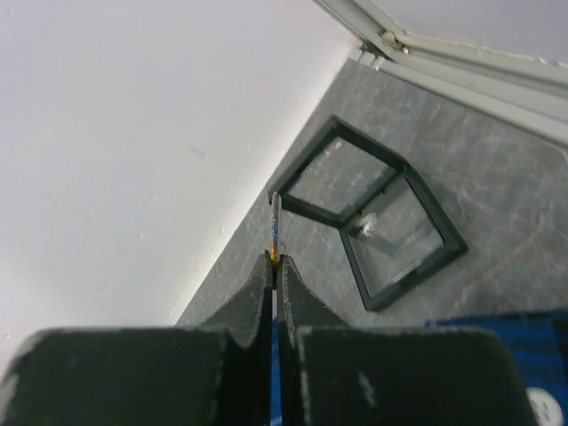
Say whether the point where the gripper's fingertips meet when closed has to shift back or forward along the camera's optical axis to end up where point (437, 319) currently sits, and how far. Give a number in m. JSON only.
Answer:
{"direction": "forward", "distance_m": 0.030}

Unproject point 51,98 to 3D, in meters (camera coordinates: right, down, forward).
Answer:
(-0.234, -0.117, 0.348)

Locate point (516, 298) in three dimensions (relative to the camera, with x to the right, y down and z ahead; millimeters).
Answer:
(105, 38, 153)

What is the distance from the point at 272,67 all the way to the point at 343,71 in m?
0.080

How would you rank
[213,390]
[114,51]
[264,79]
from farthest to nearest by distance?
1. [264,79]
2. [114,51]
3. [213,390]

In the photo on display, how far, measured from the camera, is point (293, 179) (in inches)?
8.53

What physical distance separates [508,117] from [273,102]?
0.262 meters

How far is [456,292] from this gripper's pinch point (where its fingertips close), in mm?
97

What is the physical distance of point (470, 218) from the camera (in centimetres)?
18.5

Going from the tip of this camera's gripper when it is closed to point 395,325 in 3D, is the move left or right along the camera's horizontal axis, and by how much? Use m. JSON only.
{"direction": "right", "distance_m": 0.067}

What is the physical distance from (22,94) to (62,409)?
0.415 metres

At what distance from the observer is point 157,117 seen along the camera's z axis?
15.02 inches

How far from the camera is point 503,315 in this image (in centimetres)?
15.5

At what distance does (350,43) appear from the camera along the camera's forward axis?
38.3cm

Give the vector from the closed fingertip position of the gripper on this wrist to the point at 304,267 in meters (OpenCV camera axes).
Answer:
(0.021, 0.025, 0.146)

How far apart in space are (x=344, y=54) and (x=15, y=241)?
0.450m

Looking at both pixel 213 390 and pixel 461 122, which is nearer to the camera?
pixel 213 390

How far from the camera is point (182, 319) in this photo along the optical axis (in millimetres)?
493

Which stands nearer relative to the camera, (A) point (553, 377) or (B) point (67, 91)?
(A) point (553, 377)

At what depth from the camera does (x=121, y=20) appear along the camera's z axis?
32.8cm

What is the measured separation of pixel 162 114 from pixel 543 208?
353mm

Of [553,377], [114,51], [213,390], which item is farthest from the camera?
[114,51]

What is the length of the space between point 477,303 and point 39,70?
413 millimetres

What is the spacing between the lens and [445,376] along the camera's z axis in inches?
1.24

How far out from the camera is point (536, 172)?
16.7cm

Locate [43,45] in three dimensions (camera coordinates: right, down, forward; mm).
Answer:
(-226, -159, 324)

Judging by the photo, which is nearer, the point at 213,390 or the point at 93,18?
the point at 213,390
